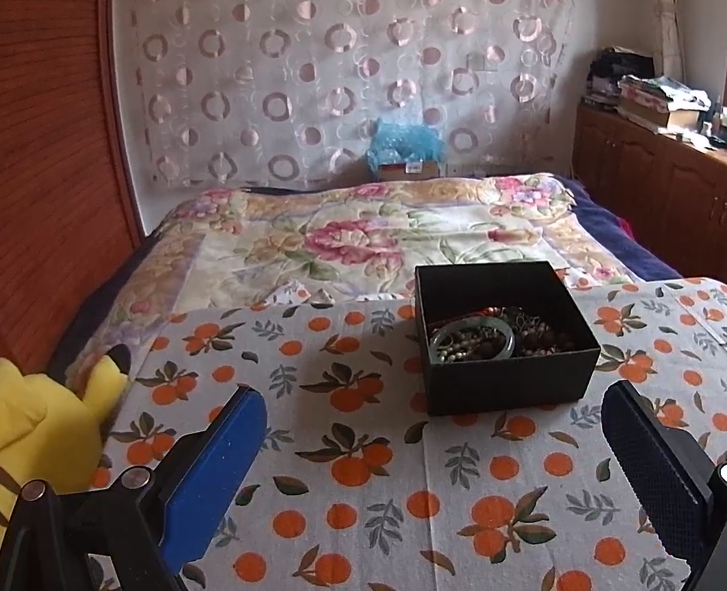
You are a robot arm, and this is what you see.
- distance from camera to point (x=596, y=76)?
- Around 177.5 centimeters.
- What is the distance between the camera and point (x=213, y=5)?
- Depth: 159.3 centimeters.
- is point (x=669, y=417) behind point (x=139, y=333) depth-wise
Yes or no?
- No.
- Quick check: how far is point (x=139, y=333) from point (x=213, y=5)?
- approx 169.4 centimeters
- Taking depth into account, what's the distance between point (x=669, y=417) and point (x=596, y=76)?
- Best guess: 220.5 centimeters.
